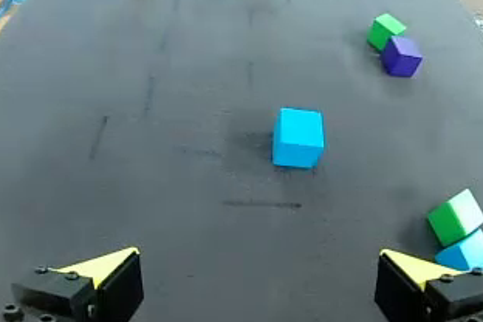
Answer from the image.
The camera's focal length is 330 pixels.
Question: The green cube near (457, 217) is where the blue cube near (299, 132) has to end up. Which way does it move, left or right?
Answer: Right.

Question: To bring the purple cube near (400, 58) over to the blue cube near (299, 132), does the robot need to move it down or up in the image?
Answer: Down.

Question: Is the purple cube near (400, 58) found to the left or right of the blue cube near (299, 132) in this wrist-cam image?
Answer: Right.

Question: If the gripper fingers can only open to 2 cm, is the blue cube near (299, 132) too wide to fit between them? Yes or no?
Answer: Yes.

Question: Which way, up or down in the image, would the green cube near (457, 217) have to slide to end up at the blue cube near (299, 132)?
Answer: Up.

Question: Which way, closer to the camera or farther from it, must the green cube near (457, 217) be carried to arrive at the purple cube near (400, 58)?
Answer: Farther.

